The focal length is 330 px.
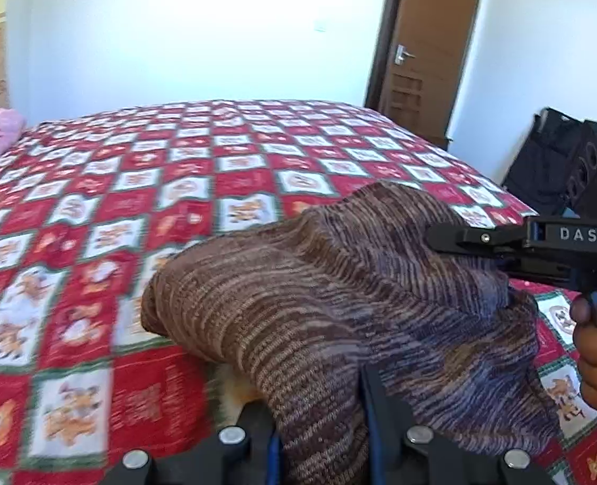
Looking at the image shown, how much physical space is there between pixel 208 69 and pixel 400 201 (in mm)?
2130

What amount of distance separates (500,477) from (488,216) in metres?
0.57

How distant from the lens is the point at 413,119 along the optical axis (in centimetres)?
229.5

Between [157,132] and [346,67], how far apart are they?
1825 millimetres

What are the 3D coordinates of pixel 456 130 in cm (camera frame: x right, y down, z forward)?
(137.2, -105.3, 254.0)

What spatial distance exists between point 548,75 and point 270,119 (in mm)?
2046

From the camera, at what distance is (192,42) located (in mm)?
1752

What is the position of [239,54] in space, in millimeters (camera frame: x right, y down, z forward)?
(-414, -1273, 1895)

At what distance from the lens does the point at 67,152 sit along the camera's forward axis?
65.5cm

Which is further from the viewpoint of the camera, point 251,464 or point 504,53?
point 504,53

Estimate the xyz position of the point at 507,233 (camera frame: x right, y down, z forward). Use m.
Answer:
(0.111, -0.009, 0.148)

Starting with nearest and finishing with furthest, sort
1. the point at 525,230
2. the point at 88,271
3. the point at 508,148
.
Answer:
the point at 525,230
the point at 88,271
the point at 508,148

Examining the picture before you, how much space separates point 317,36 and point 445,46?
1021mm

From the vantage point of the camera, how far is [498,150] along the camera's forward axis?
6.945ft

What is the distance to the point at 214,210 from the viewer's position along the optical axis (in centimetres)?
42.1

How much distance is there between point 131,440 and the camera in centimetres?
16.9

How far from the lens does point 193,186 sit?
478 millimetres

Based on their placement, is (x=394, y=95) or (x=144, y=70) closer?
(x=144, y=70)

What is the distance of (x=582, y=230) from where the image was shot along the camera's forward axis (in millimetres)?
110

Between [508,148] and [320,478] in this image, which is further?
[508,148]

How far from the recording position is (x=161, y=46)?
1.70m

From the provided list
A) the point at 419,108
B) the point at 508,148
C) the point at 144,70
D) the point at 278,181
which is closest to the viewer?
the point at 278,181

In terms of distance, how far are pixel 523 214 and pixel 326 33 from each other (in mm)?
2010
